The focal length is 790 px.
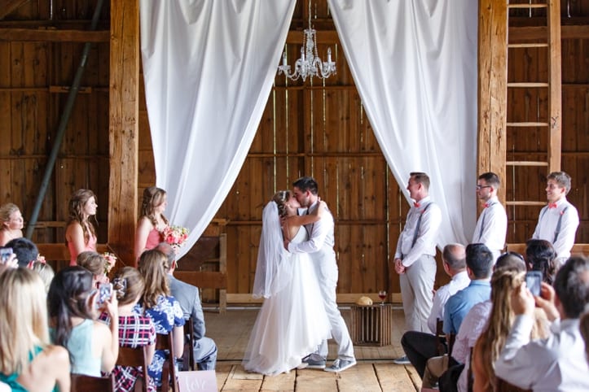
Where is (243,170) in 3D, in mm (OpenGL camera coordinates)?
(-705, 358, -11023)

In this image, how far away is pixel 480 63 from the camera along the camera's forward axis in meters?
6.82

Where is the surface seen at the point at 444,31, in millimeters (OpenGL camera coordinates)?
(1312, 1444, -6910)

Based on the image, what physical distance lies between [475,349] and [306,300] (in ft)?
10.1

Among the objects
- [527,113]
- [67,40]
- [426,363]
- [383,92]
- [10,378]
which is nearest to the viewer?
[10,378]

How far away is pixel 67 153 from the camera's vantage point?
438 inches

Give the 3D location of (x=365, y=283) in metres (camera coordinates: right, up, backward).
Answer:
(0.99, -1.22, -10.97)

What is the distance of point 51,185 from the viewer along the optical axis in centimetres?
1114

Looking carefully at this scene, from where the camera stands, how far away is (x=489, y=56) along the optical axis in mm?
6801

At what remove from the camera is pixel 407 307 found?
6.98 m

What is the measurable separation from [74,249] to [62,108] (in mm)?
5376

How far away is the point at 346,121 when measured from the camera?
10.9 metres

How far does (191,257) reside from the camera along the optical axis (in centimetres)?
1005

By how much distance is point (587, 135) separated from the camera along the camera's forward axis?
35.5ft

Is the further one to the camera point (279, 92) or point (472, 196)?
point (279, 92)

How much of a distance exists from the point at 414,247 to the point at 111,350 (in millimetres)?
3715

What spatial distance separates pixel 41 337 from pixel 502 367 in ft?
5.89

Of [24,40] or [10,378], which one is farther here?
[24,40]

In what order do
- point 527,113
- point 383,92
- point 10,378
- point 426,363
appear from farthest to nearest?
1. point 527,113
2. point 383,92
3. point 426,363
4. point 10,378

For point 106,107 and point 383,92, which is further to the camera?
point 106,107

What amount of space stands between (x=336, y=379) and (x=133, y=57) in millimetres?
3269

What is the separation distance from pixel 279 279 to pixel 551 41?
3.17 metres

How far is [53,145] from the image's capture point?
1094cm
